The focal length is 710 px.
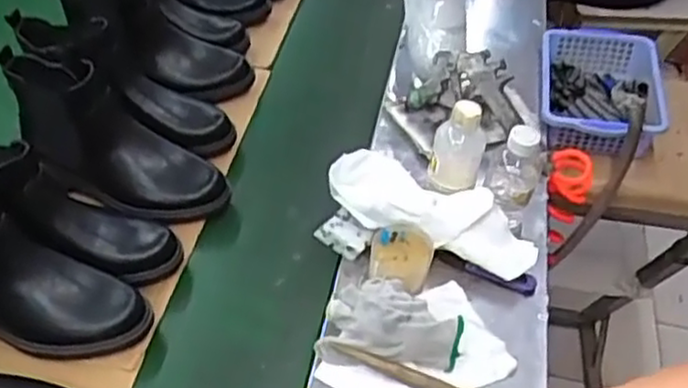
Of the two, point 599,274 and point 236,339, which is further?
point 599,274

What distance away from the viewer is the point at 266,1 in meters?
1.182

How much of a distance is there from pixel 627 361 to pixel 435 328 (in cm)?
124.2

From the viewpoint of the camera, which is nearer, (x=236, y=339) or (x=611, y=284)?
(x=236, y=339)

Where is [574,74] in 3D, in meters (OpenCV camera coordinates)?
(0.346, -0.179, 1.064)

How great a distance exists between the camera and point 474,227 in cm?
76.9

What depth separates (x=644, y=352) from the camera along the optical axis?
1744 mm

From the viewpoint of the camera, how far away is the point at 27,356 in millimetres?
726

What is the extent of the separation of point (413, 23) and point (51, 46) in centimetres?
47.2

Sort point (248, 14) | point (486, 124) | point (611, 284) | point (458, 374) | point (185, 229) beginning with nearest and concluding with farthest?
point (458, 374) → point (185, 229) → point (486, 124) → point (248, 14) → point (611, 284)

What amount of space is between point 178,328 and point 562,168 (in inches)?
21.65

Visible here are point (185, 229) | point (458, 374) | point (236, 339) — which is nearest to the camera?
point (458, 374)

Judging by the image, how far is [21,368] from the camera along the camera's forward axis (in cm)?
72.5

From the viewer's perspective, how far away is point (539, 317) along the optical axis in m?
0.770

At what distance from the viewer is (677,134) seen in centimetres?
107.9

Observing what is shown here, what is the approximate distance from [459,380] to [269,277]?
252mm

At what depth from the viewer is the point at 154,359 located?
73.9cm

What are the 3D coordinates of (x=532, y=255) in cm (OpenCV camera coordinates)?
(21.0, 6.9, 79.0)

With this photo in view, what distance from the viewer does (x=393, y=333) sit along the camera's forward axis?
2.241 ft

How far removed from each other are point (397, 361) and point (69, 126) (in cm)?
46.8

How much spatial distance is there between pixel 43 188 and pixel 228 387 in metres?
0.286

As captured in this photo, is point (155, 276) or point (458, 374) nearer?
point (458, 374)

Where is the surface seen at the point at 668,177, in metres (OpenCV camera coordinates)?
(0.463, -0.023, 1.011)
